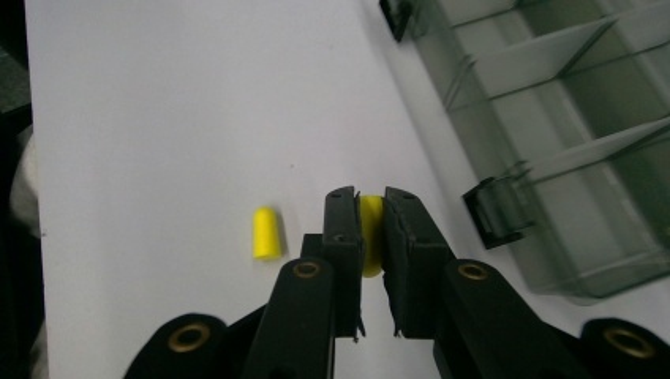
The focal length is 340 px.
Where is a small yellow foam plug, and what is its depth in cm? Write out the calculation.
Position in the image: (372, 229)
Edges: (371, 196), (371, 277)
Size in pixels = 277 - 196 = 81 px
Real size ~ 2.2 cm
Distance = focal length * real size / size in pixels = 340 * 2.2 / 81 = 9.2 cm
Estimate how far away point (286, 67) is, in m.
0.19
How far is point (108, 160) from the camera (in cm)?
18.3
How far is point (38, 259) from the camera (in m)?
0.23
